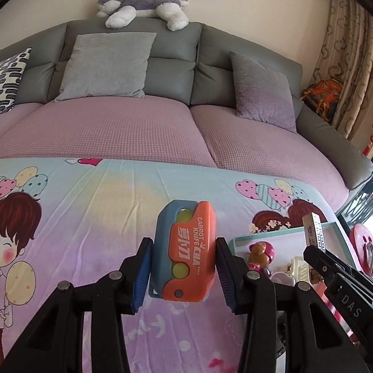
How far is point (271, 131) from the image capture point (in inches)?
26.98

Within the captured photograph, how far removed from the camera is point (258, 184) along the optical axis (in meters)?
0.373

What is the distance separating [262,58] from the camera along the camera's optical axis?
77.5cm

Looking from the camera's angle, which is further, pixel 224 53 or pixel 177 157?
pixel 224 53

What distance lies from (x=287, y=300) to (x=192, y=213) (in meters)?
0.080

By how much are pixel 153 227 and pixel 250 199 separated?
19.7 cm

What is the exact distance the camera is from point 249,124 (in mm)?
671

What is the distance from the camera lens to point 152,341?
0.134 m

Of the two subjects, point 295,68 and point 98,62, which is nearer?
point 98,62

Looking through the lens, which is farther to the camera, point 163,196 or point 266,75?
point 266,75

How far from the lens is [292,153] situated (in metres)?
0.581

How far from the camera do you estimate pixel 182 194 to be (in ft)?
0.989

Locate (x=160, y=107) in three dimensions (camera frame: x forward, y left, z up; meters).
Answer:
(0.615, 0.096, 0.299)

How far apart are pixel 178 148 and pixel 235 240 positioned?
283mm

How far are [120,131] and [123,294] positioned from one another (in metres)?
0.435

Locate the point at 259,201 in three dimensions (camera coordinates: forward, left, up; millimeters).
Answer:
(331, -145, -29)

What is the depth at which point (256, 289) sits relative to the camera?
0.064 metres
